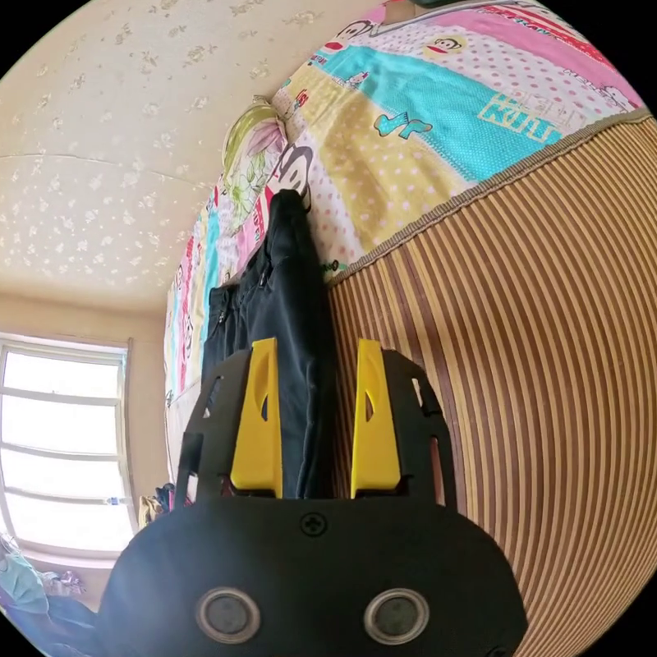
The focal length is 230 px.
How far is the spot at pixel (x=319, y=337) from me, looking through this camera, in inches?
7.9in.

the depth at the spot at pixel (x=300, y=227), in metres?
0.248m.

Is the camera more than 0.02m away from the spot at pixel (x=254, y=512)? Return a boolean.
True

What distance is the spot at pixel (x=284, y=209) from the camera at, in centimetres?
25.8cm.

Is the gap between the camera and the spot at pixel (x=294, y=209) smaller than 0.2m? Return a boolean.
False

